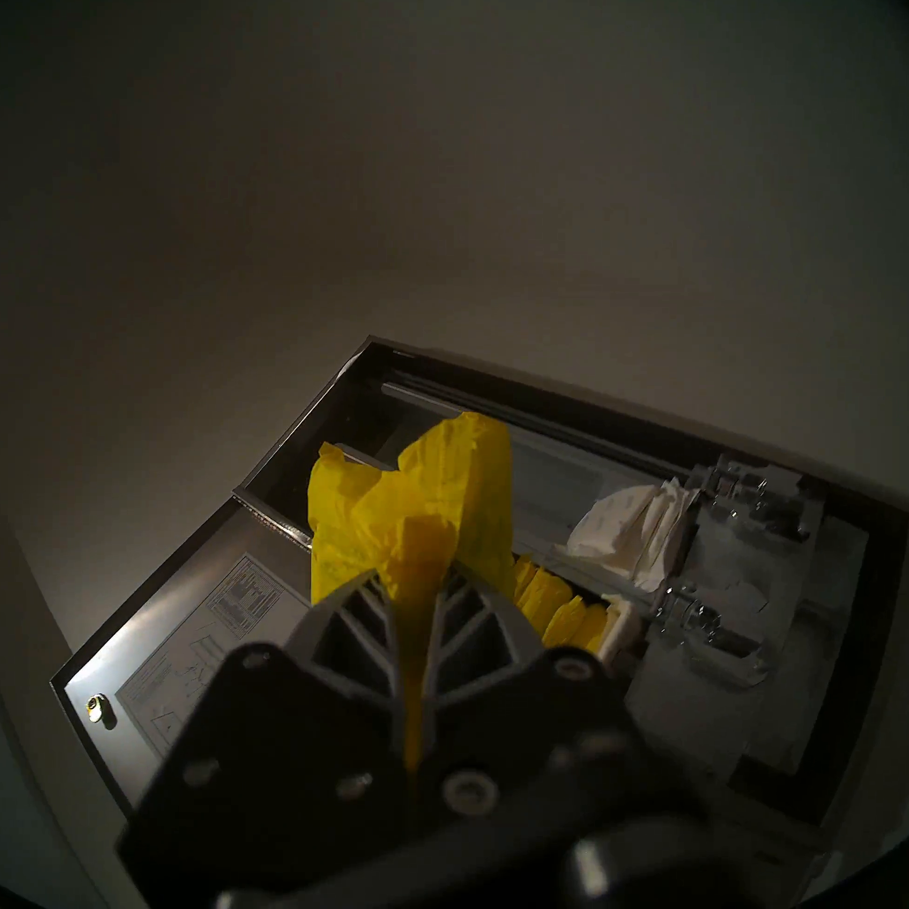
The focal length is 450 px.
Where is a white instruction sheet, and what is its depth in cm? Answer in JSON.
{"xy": [249, 606], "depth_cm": 45.9}
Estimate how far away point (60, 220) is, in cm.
98.3
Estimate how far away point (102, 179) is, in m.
1.017
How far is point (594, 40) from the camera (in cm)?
40.7
